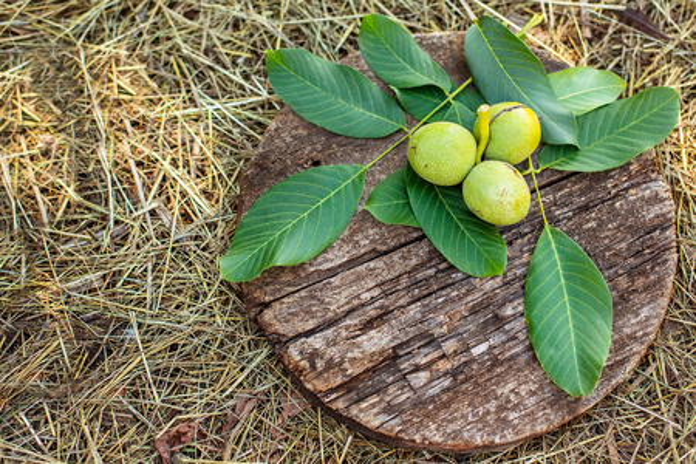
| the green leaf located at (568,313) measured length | 11.8 cm. |
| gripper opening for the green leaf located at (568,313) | 5.9 cm. |
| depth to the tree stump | 47.8 cm. |
